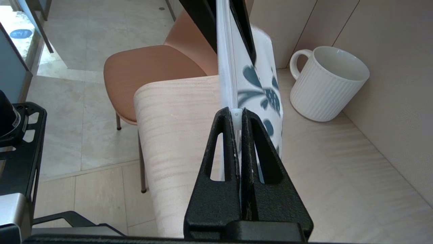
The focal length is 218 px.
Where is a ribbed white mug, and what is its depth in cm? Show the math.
Position in the image: (324, 84)
Edges: (294, 108), (344, 51)
Span in pixels = √((344 − 294)² + (108 − 51)²) = 76 px
True span ≈ 12.2 cm
Distance from the camera = focal length × true span ÷ span in pixels = 218 × 12.2 ÷ 76 = 35.0 cm
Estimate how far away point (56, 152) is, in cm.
108.2
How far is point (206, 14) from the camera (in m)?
0.135
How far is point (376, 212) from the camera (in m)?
0.272
